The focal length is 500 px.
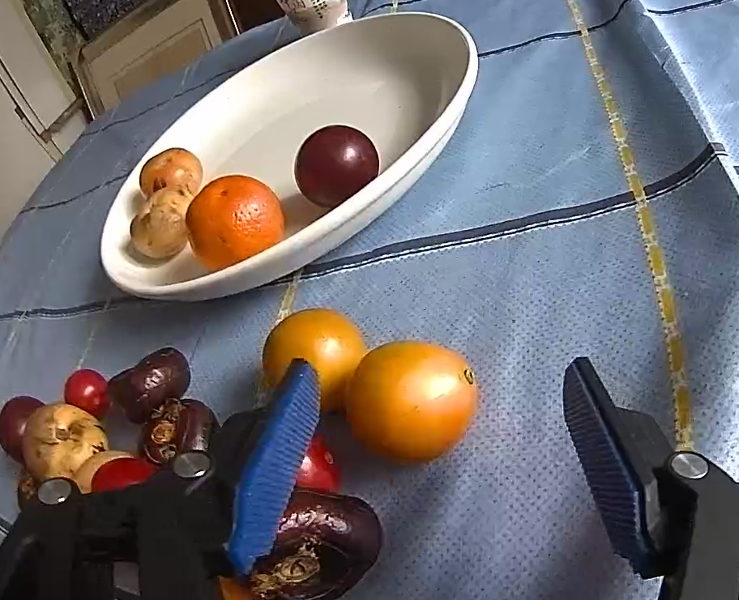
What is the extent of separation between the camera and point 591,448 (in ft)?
0.291

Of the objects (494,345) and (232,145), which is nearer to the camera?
(494,345)

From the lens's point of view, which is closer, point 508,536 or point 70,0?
point 508,536

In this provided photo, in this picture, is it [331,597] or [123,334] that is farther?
[123,334]

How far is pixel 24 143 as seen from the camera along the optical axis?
125.3cm

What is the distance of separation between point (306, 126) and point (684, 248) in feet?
0.822

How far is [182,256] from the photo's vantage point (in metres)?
0.275

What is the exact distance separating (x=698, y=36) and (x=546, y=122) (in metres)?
0.121

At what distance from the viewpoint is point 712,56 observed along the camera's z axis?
7.95 inches

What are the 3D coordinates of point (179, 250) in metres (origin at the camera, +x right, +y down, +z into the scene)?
(-0.111, -0.026, 0.276)

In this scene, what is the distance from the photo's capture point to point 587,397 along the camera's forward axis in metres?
0.093

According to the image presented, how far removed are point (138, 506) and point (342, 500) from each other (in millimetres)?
73

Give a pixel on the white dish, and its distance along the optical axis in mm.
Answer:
(360, 70), 334 mm

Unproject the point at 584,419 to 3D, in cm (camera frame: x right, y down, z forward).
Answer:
(4.3, 2.5, 9.4)

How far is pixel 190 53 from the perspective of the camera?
1241mm

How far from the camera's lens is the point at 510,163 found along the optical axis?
0.221m

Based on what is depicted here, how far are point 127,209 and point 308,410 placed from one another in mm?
264

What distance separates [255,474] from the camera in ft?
0.270
